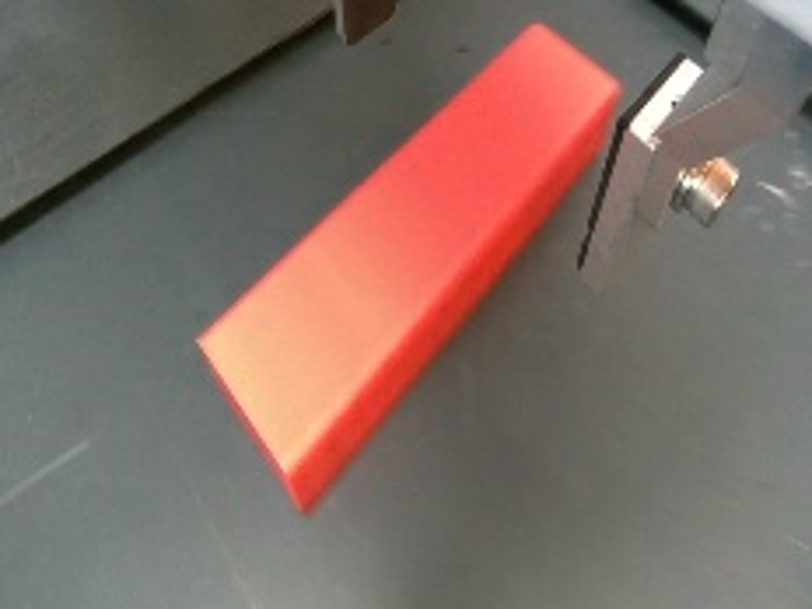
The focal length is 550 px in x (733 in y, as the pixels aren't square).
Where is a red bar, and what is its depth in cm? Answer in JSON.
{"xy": [313, 358], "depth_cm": 14.5}
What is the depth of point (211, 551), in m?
0.145
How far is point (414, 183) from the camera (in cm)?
17.4
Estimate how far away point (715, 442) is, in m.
0.166
